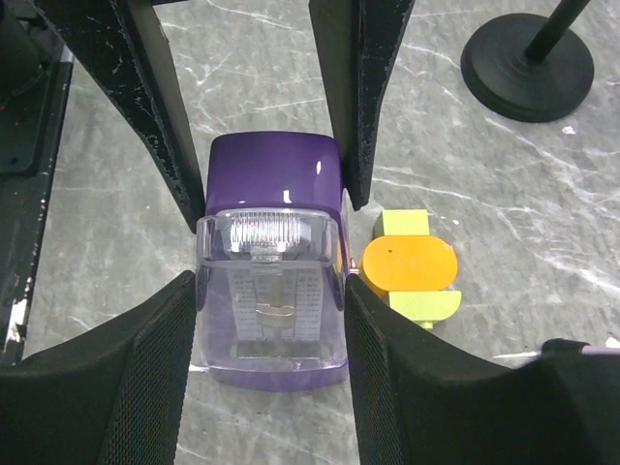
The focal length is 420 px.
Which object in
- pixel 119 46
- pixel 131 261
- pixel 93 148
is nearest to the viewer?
pixel 119 46

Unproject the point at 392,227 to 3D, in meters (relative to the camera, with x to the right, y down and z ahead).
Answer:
(0.057, -0.004, 0.294)

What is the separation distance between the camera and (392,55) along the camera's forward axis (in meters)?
0.108

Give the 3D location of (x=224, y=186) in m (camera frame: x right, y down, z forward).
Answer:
(-0.024, -0.013, 0.117)

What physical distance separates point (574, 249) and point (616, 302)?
0.149 ft

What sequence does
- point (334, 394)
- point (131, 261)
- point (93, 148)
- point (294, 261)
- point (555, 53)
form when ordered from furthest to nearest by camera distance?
point (555, 53) > point (93, 148) > point (131, 261) > point (334, 394) > point (294, 261)

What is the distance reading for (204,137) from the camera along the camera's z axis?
13.77 inches

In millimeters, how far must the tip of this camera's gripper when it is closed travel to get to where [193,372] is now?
171

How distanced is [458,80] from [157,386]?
37.0cm

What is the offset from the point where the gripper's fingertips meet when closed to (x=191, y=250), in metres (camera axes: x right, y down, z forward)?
(-0.076, -0.004, 0.167)

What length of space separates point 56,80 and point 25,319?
0.212m

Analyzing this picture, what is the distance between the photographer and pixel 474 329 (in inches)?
11.95

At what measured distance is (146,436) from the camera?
0.091 m

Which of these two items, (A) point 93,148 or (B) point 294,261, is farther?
(A) point 93,148

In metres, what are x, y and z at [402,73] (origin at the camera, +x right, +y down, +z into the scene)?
(0.082, -0.143, 0.380)

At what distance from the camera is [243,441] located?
0.892 feet

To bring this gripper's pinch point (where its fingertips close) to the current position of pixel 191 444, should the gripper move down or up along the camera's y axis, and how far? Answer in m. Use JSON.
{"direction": "down", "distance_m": 0.120}

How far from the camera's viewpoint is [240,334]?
14.2 centimetres

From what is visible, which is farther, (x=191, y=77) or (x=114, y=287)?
(x=191, y=77)

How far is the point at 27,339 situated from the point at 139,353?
0.266m

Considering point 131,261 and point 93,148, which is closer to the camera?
point 131,261

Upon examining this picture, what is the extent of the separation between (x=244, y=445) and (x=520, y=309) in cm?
21.5

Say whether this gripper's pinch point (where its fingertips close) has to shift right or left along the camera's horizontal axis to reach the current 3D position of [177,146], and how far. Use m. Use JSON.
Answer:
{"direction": "left", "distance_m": 0.022}

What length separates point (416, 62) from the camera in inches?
15.14

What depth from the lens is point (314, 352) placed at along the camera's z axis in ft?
0.490

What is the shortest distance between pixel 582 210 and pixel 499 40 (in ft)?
0.536

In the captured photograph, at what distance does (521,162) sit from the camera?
0.353 meters
